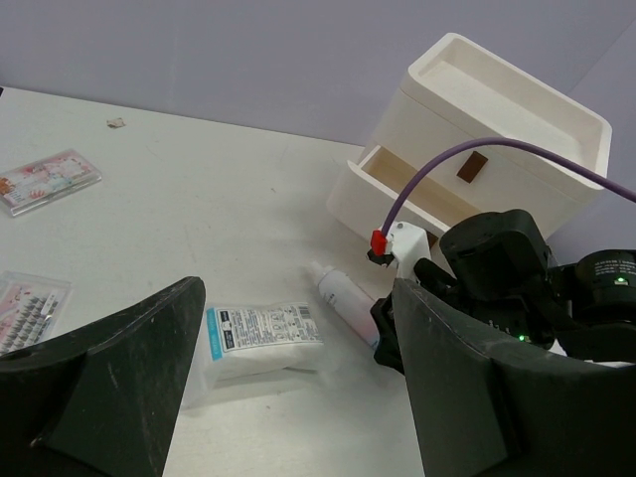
Question: What's the approach distance from the fingertips to the lash pack at pixel column 30, row 309 (centimetres)?
Answer: 10.8 centimetres

Question: Test item: indicate whether the lash pack at pixel column 30, row 309 is located left or right of the gripper.
Answer: Left

